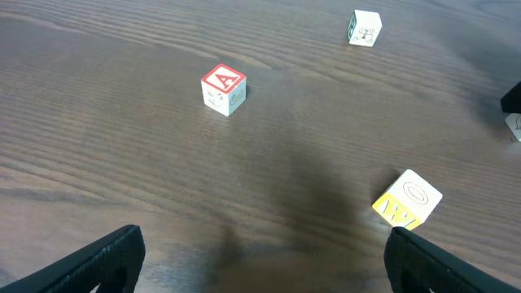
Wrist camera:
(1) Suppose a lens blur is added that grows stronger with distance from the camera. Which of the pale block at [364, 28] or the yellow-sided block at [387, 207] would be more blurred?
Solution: the pale block
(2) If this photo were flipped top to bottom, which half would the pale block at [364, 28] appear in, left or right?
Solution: right
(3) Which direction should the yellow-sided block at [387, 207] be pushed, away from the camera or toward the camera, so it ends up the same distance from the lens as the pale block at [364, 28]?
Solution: away from the camera
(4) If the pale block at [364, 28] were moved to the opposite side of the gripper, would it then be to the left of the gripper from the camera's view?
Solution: yes
